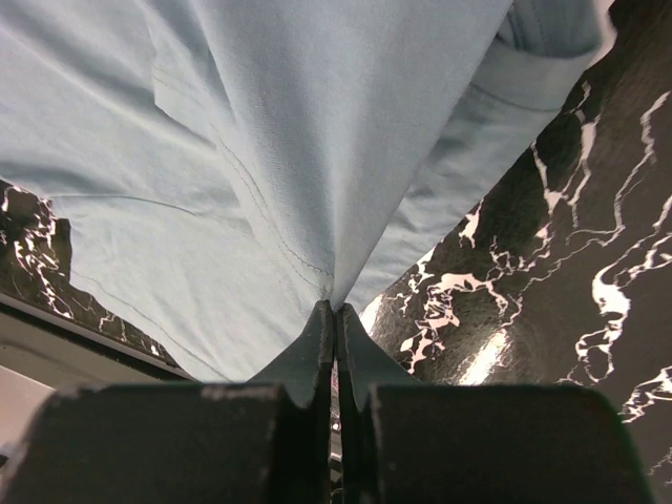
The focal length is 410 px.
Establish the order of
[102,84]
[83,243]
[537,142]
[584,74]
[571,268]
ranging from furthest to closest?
1. [83,243]
2. [102,84]
3. [571,268]
4. [537,142]
5. [584,74]

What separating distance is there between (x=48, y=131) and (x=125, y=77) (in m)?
0.088

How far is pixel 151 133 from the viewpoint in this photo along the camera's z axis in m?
0.252

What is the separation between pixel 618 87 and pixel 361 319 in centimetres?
19.5

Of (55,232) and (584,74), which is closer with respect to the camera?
(584,74)

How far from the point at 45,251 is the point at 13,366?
265 mm

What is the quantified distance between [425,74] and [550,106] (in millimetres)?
59

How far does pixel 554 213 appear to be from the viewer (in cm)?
20.7

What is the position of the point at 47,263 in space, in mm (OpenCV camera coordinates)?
(-266, 6, 369)

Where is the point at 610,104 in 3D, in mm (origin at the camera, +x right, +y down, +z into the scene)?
(115, -65, 173)

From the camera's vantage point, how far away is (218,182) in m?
0.257

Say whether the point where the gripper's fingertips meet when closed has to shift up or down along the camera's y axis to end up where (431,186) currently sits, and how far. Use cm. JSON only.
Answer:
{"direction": "up", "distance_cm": 5.6}

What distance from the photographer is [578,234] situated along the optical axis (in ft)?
0.688

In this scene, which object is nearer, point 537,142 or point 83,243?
point 537,142

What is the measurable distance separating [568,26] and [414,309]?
172 millimetres

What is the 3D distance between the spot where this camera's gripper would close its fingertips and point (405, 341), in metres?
0.155

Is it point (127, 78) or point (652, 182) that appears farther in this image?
point (127, 78)

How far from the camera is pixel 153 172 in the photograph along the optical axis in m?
0.269

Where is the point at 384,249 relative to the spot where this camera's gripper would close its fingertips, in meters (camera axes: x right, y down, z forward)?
(0.028, -0.024, 0.098)

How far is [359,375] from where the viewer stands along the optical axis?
0.270ft

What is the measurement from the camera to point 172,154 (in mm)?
256

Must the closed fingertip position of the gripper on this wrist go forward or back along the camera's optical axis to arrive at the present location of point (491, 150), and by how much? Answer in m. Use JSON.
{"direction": "forward", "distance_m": 0.049}

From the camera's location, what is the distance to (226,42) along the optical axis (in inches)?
7.59

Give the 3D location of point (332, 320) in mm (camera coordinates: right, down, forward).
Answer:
(-2, 19, 122)

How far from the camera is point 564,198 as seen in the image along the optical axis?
7.93 inches

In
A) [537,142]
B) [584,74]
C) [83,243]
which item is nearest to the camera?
[584,74]

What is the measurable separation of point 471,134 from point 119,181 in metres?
0.234
